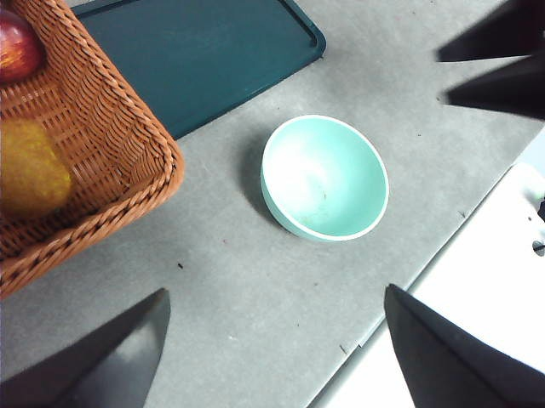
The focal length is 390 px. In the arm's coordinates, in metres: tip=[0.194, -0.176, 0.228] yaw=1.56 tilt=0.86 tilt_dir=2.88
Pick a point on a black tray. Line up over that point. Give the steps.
Black tray: pixel (197, 51)
Going straight down, the gripper lands at: (207, 358)
Offset right in the image ≈ -0.037 m
Offset up in the image ≈ 0.295 m
Image right, in the arm's axes = (cos(yaw), sin(yaw)) = (cos(1.56), sin(1.56)) = (0.011, 1.000)
Image up, in the arm's axes = (-sin(yaw), cos(yaw)) = (-1.000, 0.011)
Move = offset right × image right + offset up × image up = -0.037 × (0.011, 1.000) + 0.295 × (-1.000, 0.011) = (-0.295, -0.034) m
Target = tip + move = (0.194, -0.176) + (-0.295, -0.034) = (-0.101, -0.210) m
Distance to move = √((-0.295)² + (-0.034)²) = 0.297 m
Already lined up (within 0.02 m)? 0.297 ≥ 0.02, so no
